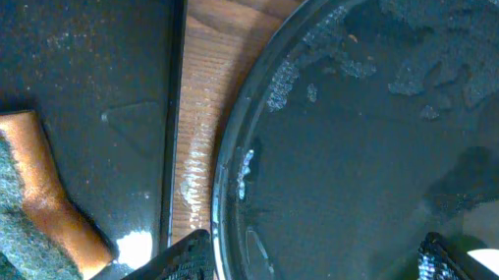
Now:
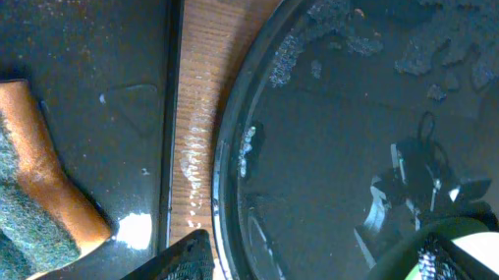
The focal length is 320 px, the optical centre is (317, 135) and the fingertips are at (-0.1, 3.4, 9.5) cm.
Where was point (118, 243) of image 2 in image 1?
[119, 266]
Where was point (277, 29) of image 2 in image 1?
[274, 56]
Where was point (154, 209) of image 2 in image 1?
[155, 232]
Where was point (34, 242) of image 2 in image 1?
[38, 268]
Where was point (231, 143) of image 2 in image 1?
[230, 168]
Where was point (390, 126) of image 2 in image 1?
[385, 145]
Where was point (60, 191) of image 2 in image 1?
[63, 217]
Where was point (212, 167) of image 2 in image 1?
[211, 190]
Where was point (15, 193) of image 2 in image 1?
[20, 220]
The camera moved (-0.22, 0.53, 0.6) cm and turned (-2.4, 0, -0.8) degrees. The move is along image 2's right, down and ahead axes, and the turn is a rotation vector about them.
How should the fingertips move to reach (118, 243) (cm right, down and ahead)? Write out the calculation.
Same point in image 1: (119, 266)
Lens distortion: small
With the camera's turn undone = (119, 266) rotated by (2.4, 0, 0.8) degrees = (120, 248)
Shift in y = 248 - 243 = 5 px, too small to triangulate
Estimated depth ≈ 18.0 cm
Right of the camera = (x - centre x) * depth / focal length = (118 - 317) * 18.0 / 320 = -11.2 cm
Down from the camera = (y - centre y) * depth / focal length = (243 - 135) * 18.0 / 320 = 6.1 cm
Offset = (right, down, depth) - fingertips = (-11.2, 6.1, 18.0) - (-0.1, 3.4, 9.5) = (-11.1, 2.7, 8.5) cm
Between the fingers? no
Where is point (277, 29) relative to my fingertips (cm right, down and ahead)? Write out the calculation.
Same point in image 1: (274, 56)
Lens distortion: small
With the camera's turn undone = (274, 56) rotated by (2.4, 0, 0.8) degrees = (275, 41)
Shift in y = 41 - 29 = 12 px
Pixels from centre = 41 - 135 = -94 px
Depth = (focal length * move down - pixels from centre * move ahead) / shift = (320 * 0.53 - (-94) * 0.6) / 12 = (169.6 - (-56.4)) / 12 = 226 / 12 = 18.8 cm
Right of the camera = (x - centre x) * depth / focal length = (277 - 317) * 18.8 / 320 = -2.4 cm
Down from the camera = (y - centre y) * depth / focal length = (29 - 135) * 18.8 / 320 = -6.2 cm
Offset = (right, down, depth) - fingertips = (-2.4, -6.2, 18.8) - (-0.1, 3.4, 9.5) = (-2.3, -9.6, 9.3) cm
Between the fingers? no
